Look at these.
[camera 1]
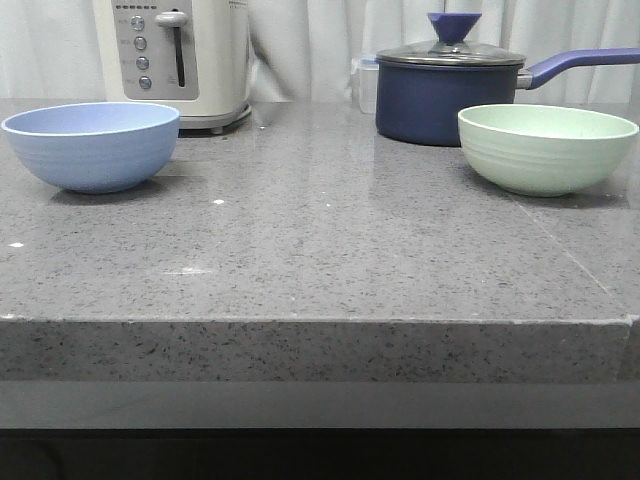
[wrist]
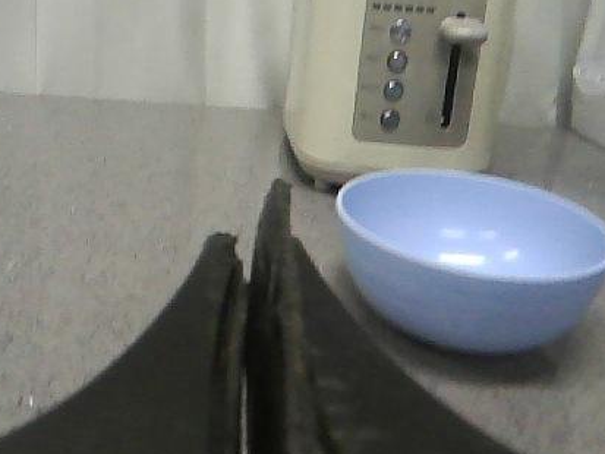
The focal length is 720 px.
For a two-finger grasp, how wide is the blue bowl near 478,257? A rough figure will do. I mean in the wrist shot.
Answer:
roughly 0.11 m
